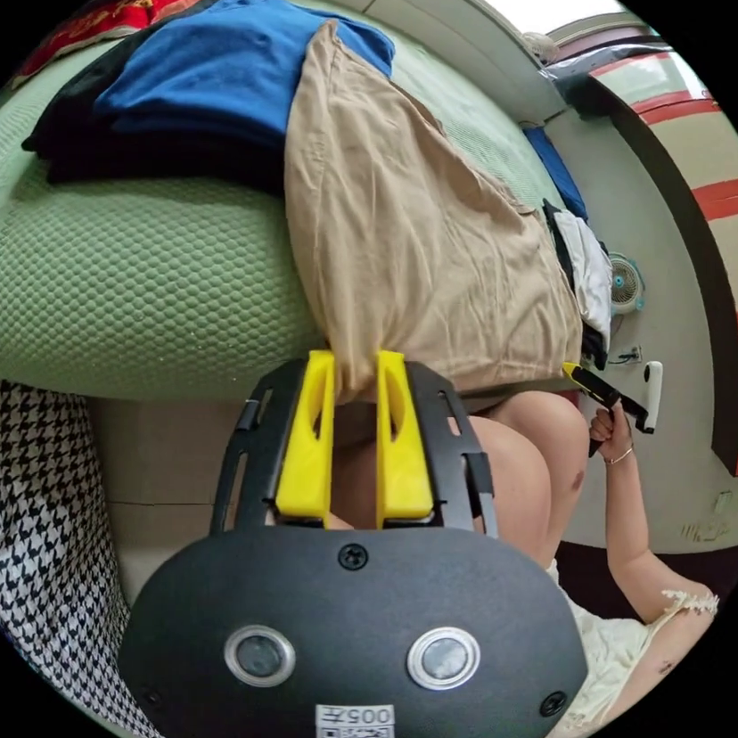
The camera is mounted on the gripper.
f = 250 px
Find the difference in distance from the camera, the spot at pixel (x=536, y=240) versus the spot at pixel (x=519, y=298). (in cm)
It's 6.5 cm deeper.
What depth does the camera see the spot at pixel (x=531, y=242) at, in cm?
Depth: 35.0 cm.
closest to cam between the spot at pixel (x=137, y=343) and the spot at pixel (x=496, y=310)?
The nearer one is the spot at pixel (x=137, y=343).
